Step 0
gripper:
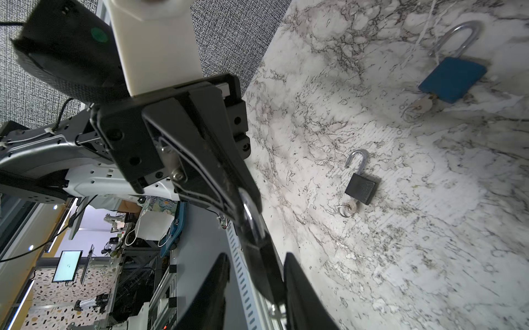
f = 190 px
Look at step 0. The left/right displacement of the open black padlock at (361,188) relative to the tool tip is 5.3 inches to the right.
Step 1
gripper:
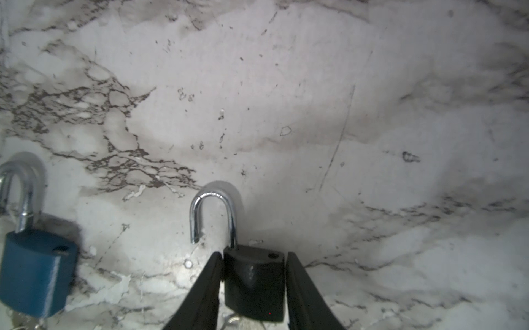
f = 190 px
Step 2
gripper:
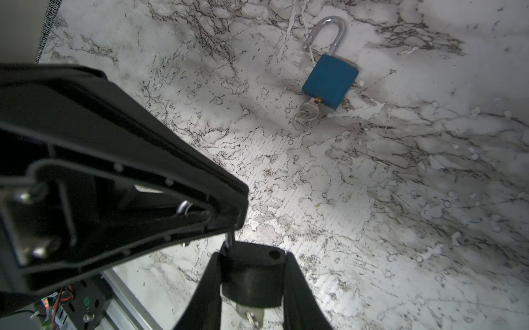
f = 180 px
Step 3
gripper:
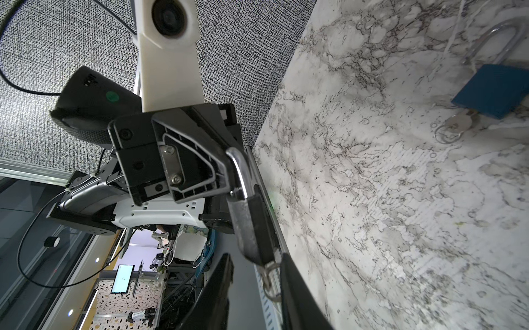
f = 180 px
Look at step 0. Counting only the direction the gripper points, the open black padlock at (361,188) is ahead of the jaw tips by 5.1 inches.
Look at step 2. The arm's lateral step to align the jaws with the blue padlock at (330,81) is 2.7 inches to the right.
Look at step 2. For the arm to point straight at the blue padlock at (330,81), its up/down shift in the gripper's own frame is 2.8 inches up.
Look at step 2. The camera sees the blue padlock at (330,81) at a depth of 6.6 inches.
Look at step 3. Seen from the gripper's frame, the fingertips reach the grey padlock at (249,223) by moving 0.1 inches to the left, 1.1 inches up and 0.1 inches back.
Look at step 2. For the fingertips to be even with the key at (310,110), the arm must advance 4.6 inches.
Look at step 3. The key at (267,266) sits 0.6 inches from the gripper's fingertips.
